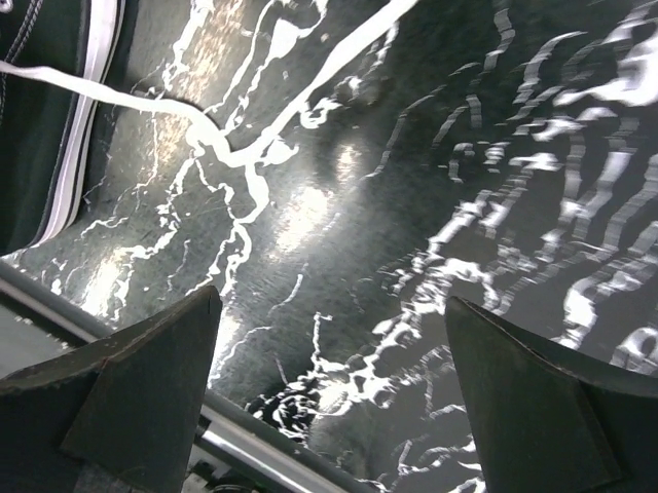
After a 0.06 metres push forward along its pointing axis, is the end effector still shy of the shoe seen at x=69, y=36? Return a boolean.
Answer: True
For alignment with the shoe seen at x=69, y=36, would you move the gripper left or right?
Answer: Left.
